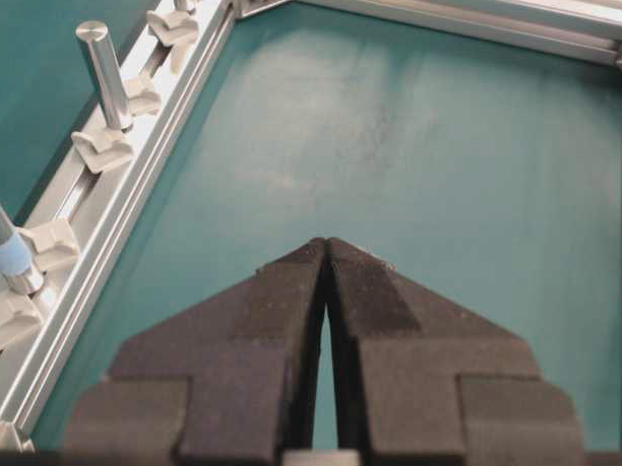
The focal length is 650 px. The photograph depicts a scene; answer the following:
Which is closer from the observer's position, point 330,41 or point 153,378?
point 153,378

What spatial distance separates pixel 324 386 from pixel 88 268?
0.339 feet

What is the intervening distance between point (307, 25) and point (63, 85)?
0.133 metres

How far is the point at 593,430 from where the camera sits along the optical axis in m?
0.249

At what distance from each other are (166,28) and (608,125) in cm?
22.6

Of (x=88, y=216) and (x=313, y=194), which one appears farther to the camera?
(x=313, y=194)

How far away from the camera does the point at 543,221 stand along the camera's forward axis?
0.298 m

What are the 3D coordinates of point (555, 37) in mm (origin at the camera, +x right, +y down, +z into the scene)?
(131, -105, 348)

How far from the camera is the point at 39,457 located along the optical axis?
73 mm

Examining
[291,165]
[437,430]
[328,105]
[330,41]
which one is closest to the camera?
[437,430]

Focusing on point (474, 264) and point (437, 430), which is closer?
point (437, 430)

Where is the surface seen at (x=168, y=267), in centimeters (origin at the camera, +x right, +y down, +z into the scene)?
(-6.1, 1.5, 27.5)

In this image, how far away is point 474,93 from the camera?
0.337 m

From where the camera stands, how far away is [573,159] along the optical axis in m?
0.318

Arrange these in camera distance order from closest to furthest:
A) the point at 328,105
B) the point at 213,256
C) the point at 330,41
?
the point at 213,256
the point at 328,105
the point at 330,41

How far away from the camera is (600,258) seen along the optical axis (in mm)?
290

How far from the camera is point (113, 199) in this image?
0.856 ft

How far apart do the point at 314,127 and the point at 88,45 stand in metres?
0.119

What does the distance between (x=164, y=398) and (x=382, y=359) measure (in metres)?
0.026

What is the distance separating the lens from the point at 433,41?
0.356 m

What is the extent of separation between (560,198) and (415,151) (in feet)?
0.234

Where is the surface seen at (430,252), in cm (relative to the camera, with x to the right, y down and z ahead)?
(5.3, 0.9, 28.6)

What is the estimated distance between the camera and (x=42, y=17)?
35.0 cm
